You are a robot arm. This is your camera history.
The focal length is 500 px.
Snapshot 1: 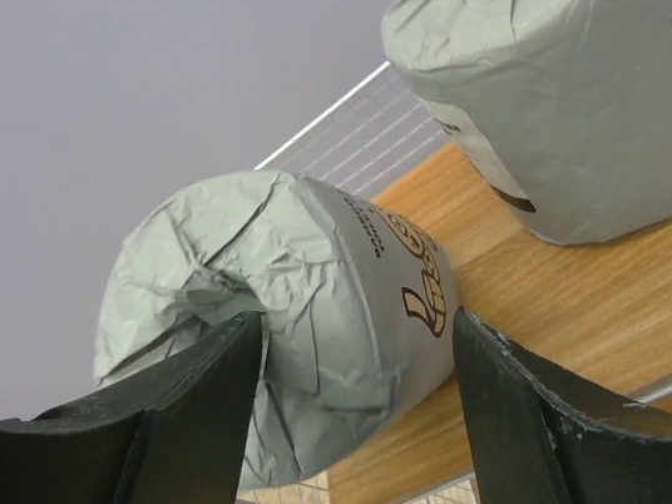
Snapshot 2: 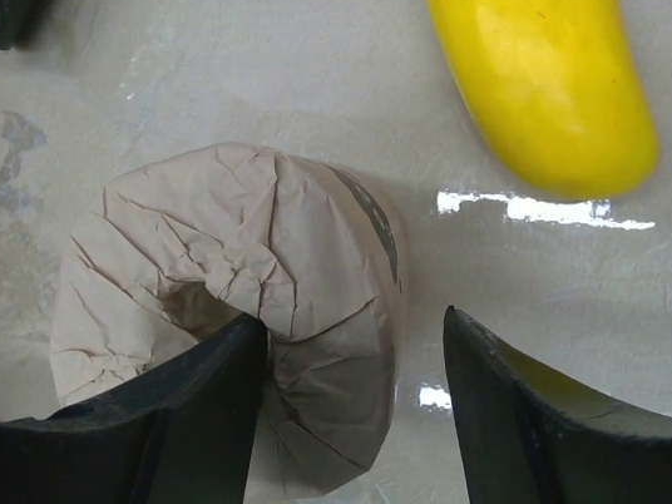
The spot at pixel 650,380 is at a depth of 208 millimetres.
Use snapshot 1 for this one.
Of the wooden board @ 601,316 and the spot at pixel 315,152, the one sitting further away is the spot at pixel 315,152.
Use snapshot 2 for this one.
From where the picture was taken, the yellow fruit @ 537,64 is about 165 millimetres away.
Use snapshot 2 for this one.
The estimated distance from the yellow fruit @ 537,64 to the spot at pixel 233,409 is 145 millimetres.
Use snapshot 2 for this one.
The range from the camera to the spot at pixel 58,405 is 293 millimetres.
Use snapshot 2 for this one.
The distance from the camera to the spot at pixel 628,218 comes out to 207 millimetres.
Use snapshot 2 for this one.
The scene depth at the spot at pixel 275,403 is 132 millimetres.
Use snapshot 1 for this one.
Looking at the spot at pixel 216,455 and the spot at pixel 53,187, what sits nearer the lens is the spot at pixel 216,455.
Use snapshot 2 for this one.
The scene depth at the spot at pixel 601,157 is 170 millimetres.
